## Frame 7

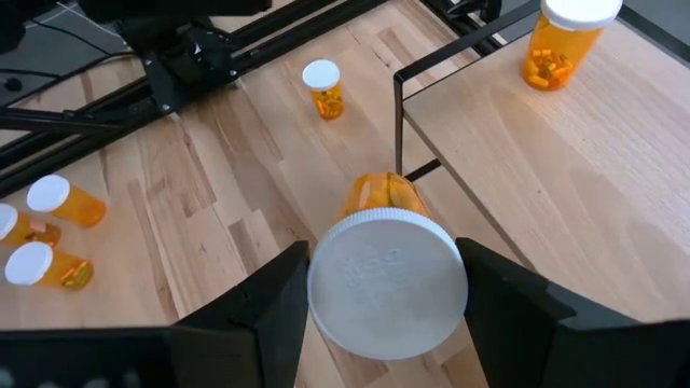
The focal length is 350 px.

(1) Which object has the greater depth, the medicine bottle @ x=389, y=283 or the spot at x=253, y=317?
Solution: medicine bottle @ x=389, y=283
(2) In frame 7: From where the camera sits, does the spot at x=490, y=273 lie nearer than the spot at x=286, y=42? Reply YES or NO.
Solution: YES
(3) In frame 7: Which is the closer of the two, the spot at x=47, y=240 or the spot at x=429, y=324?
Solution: spot at x=429, y=324
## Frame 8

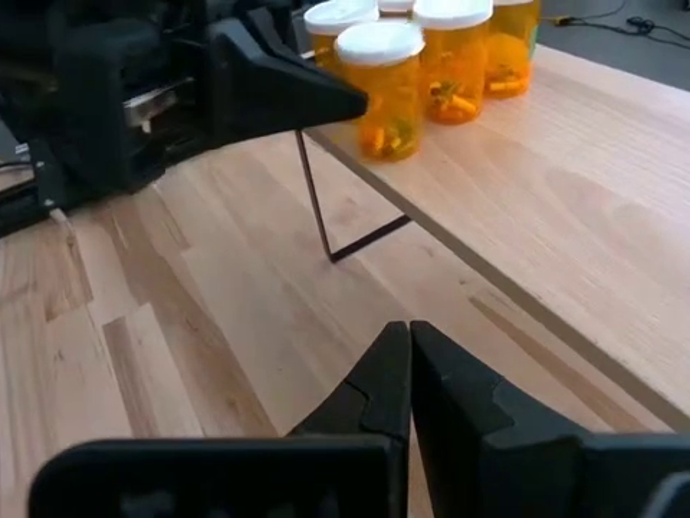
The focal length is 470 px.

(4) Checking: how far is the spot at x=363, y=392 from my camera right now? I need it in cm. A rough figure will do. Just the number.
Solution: 7
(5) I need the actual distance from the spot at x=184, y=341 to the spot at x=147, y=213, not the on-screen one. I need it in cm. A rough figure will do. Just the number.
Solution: 20
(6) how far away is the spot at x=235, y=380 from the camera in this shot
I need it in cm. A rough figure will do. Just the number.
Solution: 36
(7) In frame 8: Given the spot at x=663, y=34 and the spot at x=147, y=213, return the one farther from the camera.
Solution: spot at x=663, y=34
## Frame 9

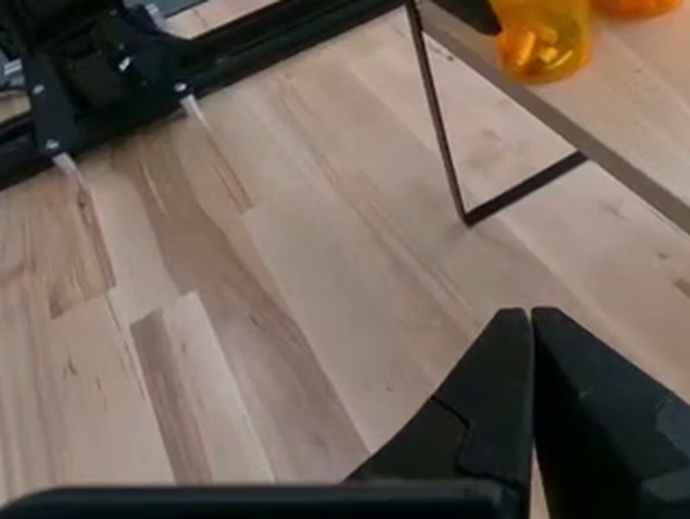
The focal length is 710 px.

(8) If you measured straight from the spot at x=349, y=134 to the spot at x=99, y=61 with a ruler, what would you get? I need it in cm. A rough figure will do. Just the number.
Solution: 21
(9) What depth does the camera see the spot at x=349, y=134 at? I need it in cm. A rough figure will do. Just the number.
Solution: 53
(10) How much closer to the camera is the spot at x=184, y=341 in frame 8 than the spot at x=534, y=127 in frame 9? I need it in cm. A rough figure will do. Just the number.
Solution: 8
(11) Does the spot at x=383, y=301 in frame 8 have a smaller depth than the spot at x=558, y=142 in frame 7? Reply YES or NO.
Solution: NO
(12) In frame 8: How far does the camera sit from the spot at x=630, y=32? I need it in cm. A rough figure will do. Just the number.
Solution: 250
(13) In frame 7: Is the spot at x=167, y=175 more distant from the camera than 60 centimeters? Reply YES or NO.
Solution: NO
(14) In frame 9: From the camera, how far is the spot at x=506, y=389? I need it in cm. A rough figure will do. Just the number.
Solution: 7
